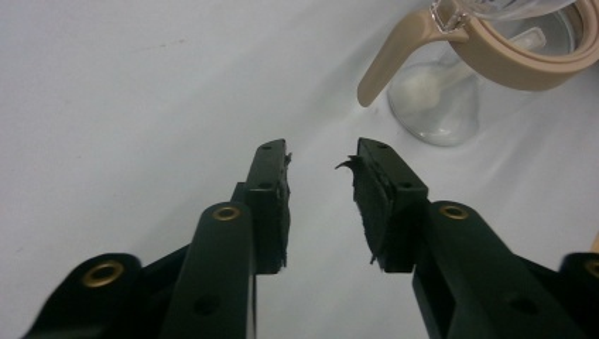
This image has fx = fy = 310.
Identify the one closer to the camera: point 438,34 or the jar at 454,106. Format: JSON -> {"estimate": "point 438,34"}
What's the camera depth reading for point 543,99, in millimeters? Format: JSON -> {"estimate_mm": 256}
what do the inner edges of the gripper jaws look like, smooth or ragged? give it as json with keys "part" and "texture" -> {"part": "inner edges of the gripper jaws", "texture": "ragged"}
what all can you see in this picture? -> a black two-jaw gripper and a clear container with a beige handle and rim, on a plain white surface.
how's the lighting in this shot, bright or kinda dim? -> kinda dim, with soft shadows
